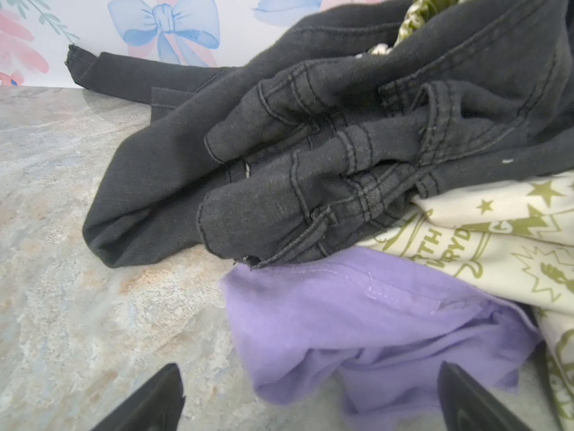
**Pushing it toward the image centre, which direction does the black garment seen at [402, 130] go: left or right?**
left

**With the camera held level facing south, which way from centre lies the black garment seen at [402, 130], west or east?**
west

